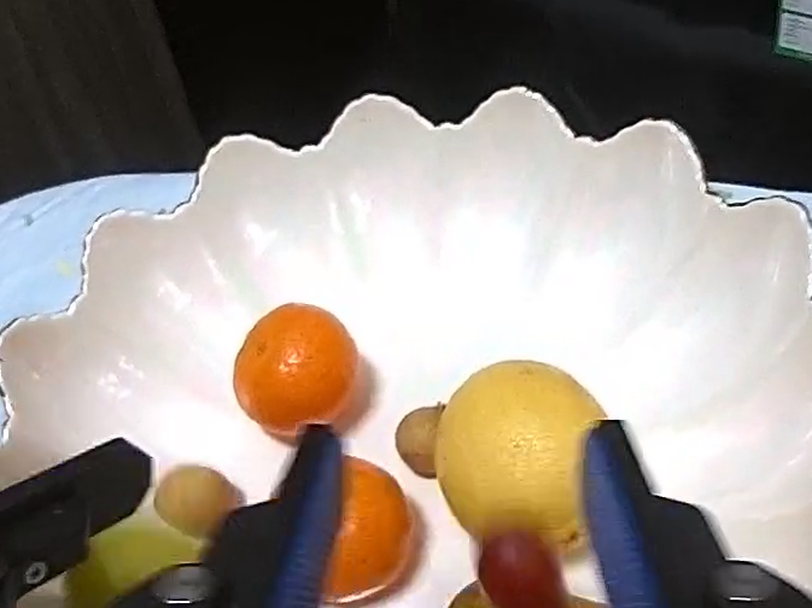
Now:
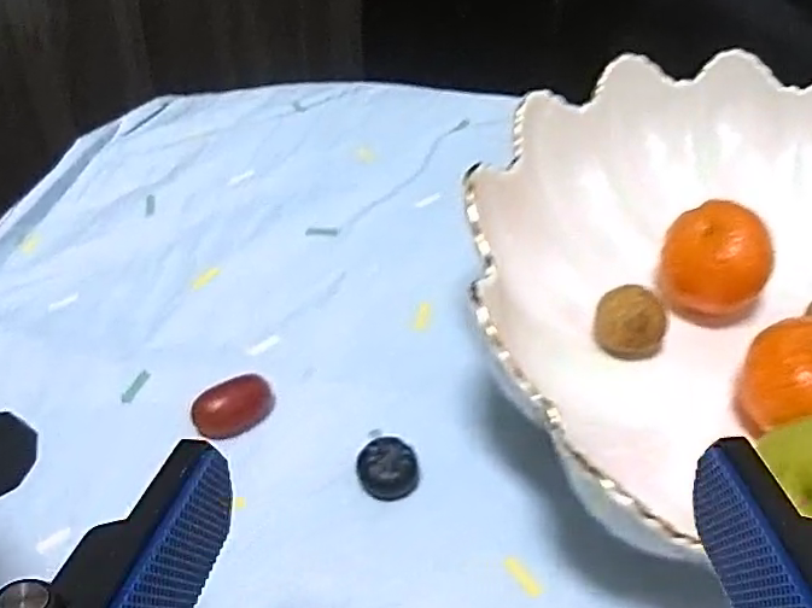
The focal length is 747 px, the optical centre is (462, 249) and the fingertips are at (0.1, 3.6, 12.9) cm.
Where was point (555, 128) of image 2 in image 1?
[130, 248]
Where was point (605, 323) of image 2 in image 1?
[163, 493]
